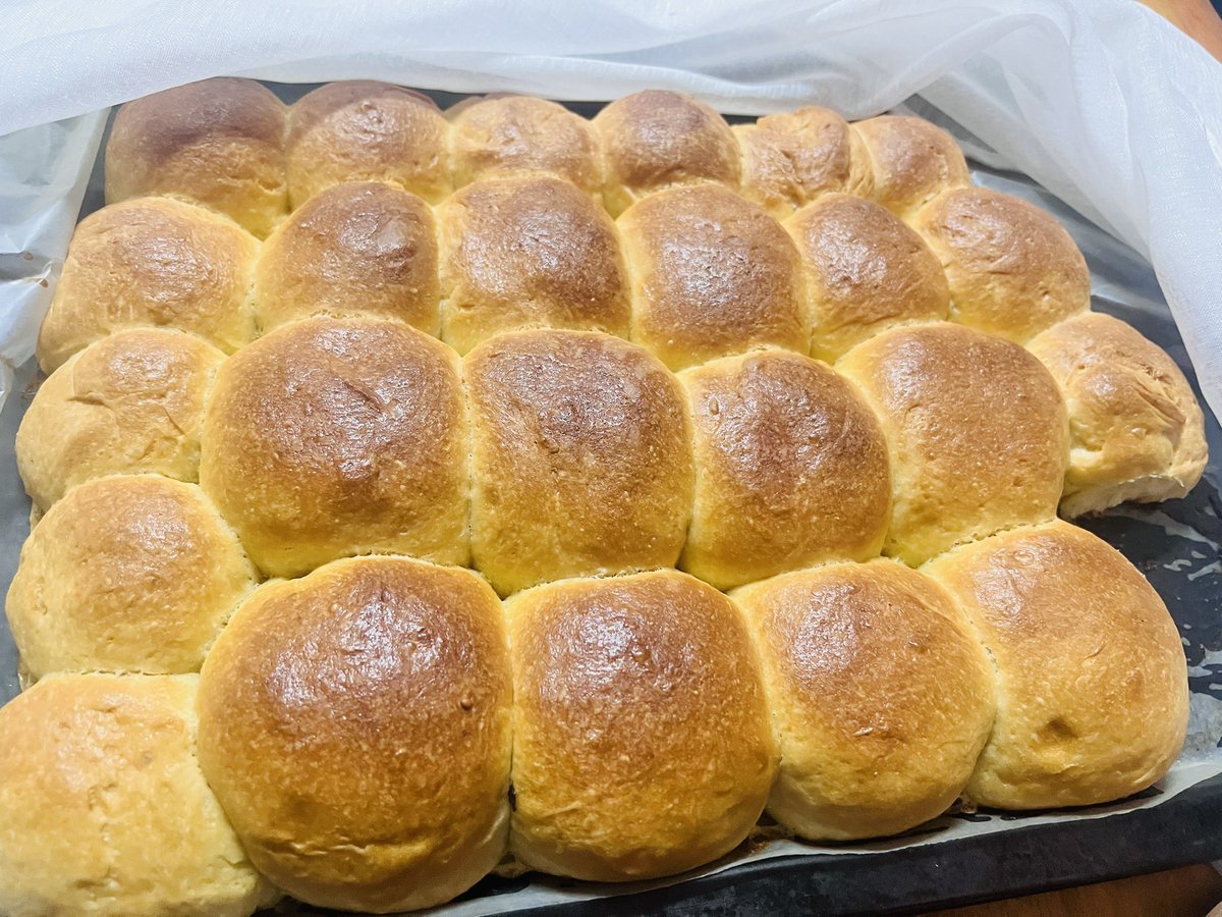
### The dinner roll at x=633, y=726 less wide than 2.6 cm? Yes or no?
no

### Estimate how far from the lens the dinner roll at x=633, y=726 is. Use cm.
26.0 cm

